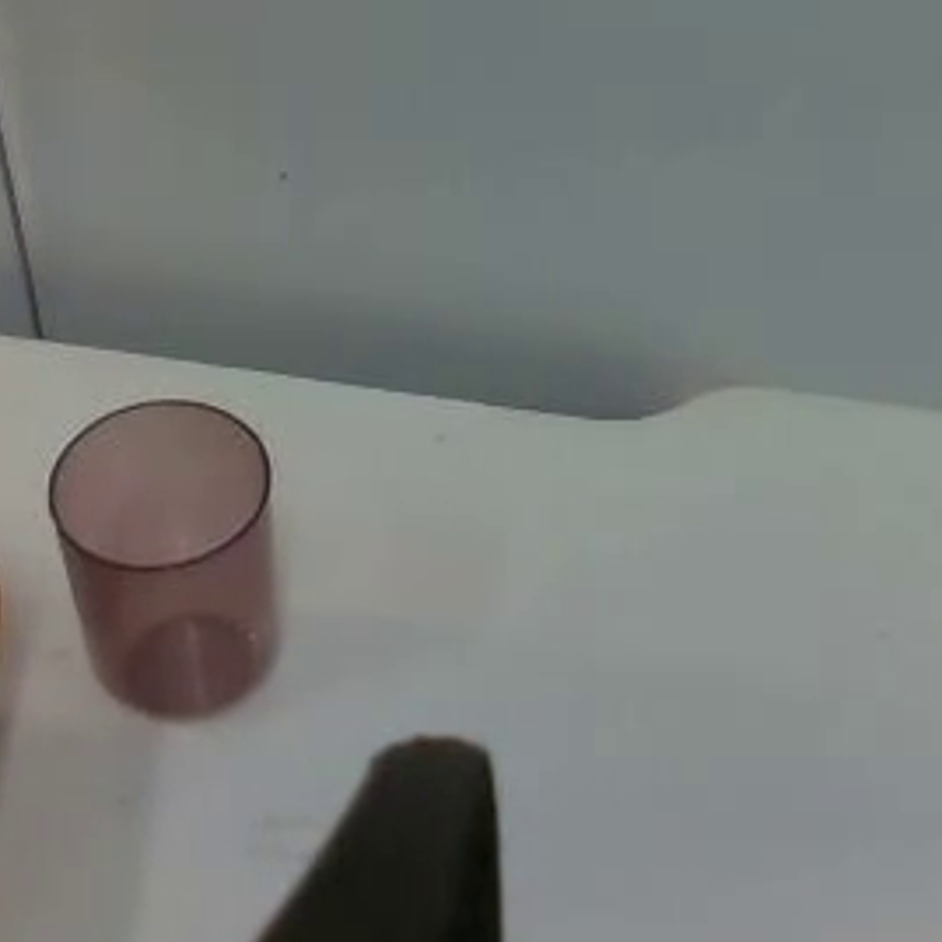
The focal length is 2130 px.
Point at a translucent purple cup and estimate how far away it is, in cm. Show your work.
Position in the image: (162, 481)
Edges: (158, 404), (167, 716)
Apparent size = √((167 - 158)² + (716 - 404)²) = 312 px
Actual size ≈ 10.1 cm
Distance from the camera = focal length × actual size / apparent size = 2130 × 10.1 / 312 = 69.0 cm
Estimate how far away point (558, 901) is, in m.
0.68
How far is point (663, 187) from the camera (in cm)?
78.1
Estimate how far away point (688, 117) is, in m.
0.75
